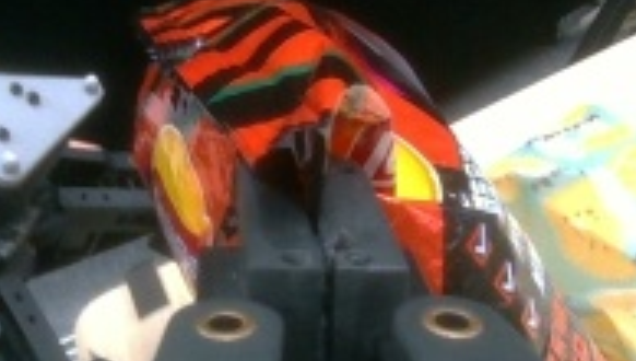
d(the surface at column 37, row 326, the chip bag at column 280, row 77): 18.1 cm
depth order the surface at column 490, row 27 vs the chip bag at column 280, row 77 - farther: the surface at column 490, row 27
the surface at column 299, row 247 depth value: 8.5 cm
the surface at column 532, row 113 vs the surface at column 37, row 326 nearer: the surface at column 37, row 326
